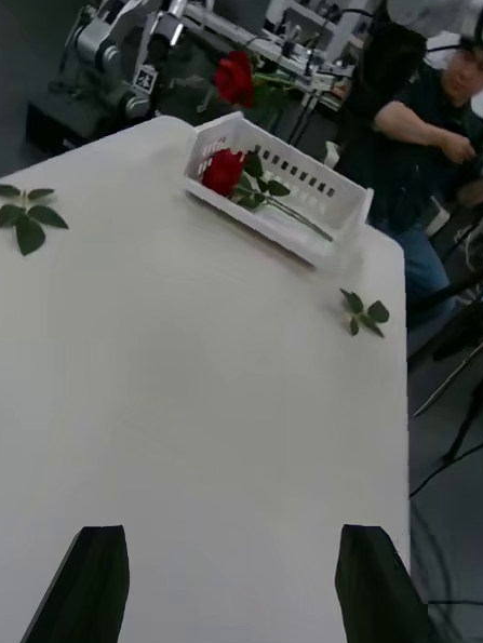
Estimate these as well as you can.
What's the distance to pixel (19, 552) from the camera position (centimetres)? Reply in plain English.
Estimated at 32.7 centimeters.
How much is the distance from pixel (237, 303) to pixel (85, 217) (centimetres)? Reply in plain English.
They're about 27.4 centimeters apart.
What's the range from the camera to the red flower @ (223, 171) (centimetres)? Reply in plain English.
82.0 centimeters from the camera.
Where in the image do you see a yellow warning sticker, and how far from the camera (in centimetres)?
I don't see any yellow warning sticker in this image.
